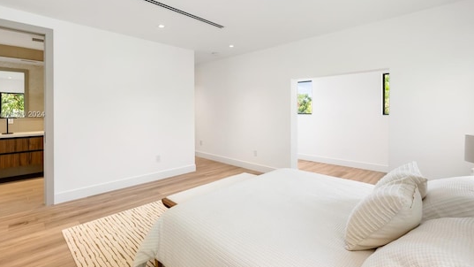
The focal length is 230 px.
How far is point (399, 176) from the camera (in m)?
1.488
